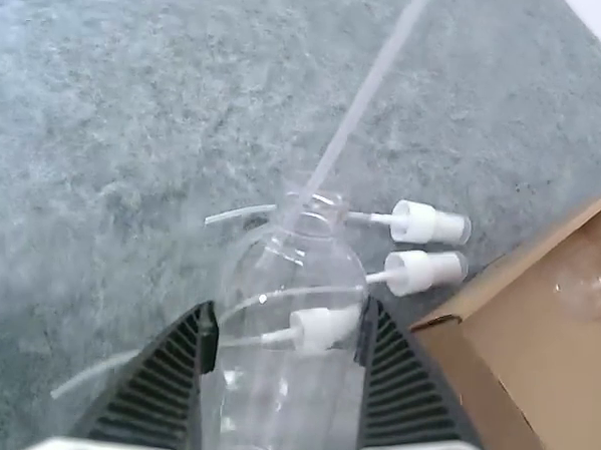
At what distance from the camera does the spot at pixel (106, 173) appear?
234 millimetres

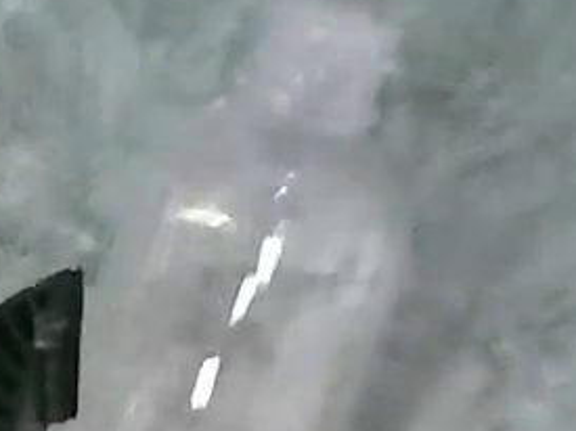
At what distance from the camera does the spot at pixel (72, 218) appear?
153 millimetres

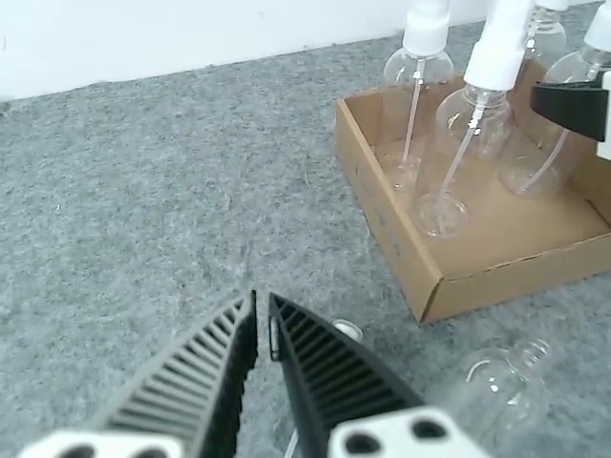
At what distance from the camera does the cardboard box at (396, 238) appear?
229 millimetres

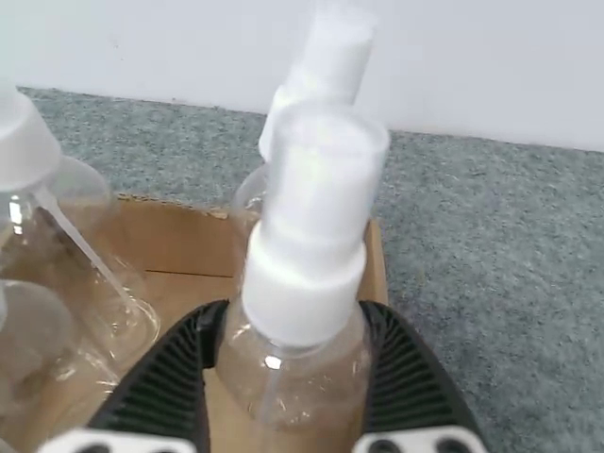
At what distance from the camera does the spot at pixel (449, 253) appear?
319 millimetres

